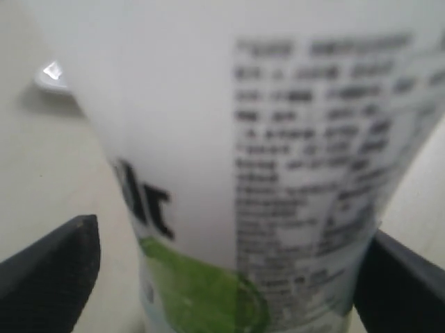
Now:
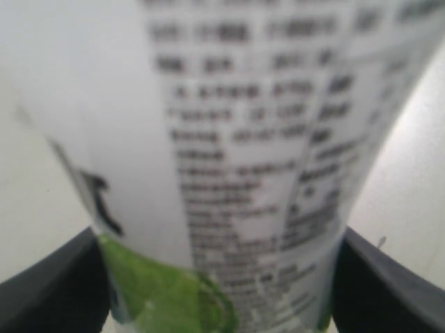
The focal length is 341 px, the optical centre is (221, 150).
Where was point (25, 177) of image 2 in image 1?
[20, 164]
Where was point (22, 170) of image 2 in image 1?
[18, 157]
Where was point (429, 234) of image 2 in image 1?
[430, 220]
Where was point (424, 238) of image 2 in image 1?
[425, 223]
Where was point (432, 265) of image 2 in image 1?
[434, 250]
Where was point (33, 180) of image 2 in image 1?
[28, 166]
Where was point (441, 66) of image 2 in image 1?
out of view
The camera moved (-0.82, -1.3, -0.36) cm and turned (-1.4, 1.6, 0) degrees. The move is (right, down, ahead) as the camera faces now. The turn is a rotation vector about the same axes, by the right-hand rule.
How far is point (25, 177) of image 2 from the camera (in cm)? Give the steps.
In image 1: (20, 164)
Lens distortion: small
With the camera's turn undone = (20, 164) rotated by (1.4, -1.6, 0) degrees = (7, 156)
Shift in y = 156 - 177 = -21 px
Pixels from centre = 156 - 150 = 6 px
Depth = (focal length * move down - pixels from centre * move ahead) / shift = (341 * (-1.3) - 6 * (-0.36)) / (-21) = (-443.3 - (-2.16)) / (-21) = -441.14 / (-21) = 21.0 cm
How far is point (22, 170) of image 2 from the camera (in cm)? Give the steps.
In image 1: (18, 157)
Lens distortion: small
With the camera's turn undone = (18, 157) rotated by (1.4, -1.6, 0) degrees = (5, 149)
Shift in y = 149 - 170 = -21 px
Pixels from centre = 149 - 150 = -1 px
Depth = (focal length * move down - pixels from centre * move ahead) / shift = (341 * (-1.3) - (-1) * (-0.36)) / (-21) = (-443.3 - 0.36) / (-21) = -443.66 / (-21) = 21.1 cm
